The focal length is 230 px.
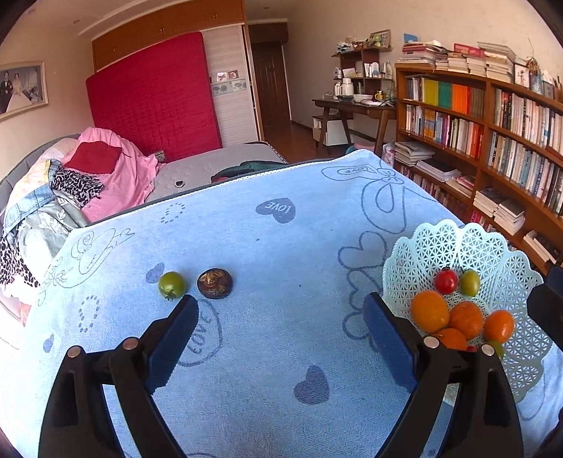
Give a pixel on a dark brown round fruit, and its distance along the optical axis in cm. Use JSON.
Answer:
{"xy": [214, 283], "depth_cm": 23.8}

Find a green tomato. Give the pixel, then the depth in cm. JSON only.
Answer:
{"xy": [172, 285], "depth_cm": 23.3}

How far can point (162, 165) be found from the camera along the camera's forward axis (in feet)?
6.526

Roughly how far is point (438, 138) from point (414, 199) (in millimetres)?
1329

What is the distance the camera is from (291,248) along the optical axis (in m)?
0.298

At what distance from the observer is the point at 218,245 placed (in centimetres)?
31.7

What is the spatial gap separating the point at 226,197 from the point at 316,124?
2.828 m

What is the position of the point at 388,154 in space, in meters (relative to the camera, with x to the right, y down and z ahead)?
(0.897, -0.628, 1.672)

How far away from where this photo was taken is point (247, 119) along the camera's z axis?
9.968 ft

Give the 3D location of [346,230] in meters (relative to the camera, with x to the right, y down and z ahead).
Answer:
(0.091, 0.002, 0.310)

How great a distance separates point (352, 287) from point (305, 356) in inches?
3.69

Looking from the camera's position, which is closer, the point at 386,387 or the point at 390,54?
the point at 386,387

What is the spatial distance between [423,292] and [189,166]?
6.412 feet

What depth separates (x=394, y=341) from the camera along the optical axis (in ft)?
0.245

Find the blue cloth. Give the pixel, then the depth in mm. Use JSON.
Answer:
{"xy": [283, 248], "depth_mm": 298}

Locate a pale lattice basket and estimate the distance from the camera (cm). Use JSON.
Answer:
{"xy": [466, 245], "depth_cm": 20.6}

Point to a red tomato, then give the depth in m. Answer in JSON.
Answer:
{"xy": [446, 280], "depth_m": 0.191}

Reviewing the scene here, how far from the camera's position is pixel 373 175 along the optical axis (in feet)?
1.406

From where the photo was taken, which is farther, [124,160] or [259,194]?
[124,160]

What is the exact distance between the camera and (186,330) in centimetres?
9.2

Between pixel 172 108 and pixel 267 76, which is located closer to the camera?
pixel 172 108

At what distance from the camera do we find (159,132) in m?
2.455
